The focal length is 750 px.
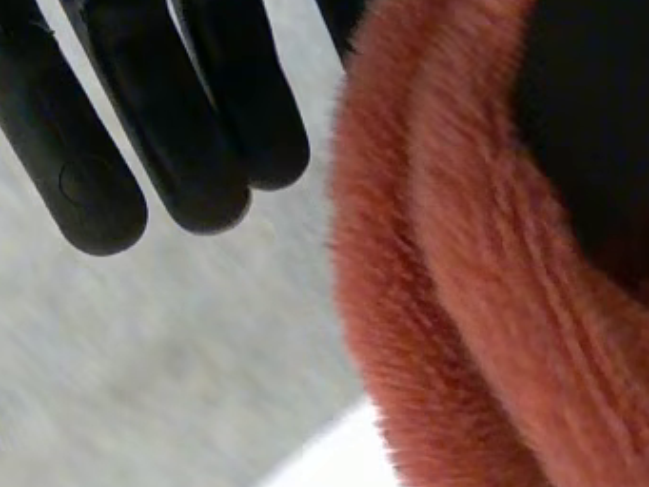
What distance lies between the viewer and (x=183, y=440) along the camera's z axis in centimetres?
70.8

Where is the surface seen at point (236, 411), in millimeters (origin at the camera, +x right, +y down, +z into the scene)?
(-89, 171, 758)

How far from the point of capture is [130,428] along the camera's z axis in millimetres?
673

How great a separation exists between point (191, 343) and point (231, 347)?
4.9 cm

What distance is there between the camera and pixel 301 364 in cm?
83.3

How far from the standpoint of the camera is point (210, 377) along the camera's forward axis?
2.452ft

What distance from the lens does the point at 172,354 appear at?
0.723m

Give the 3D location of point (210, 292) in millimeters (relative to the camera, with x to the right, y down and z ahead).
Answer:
(-119, 51, 776)

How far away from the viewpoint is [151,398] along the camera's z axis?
0.696 metres

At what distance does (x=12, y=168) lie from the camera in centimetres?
66.1

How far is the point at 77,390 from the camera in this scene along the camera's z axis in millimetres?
649

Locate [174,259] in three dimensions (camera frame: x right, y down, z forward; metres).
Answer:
(-0.153, 0.016, 0.754)

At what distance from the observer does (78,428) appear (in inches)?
25.22

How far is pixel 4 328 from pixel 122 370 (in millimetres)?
114
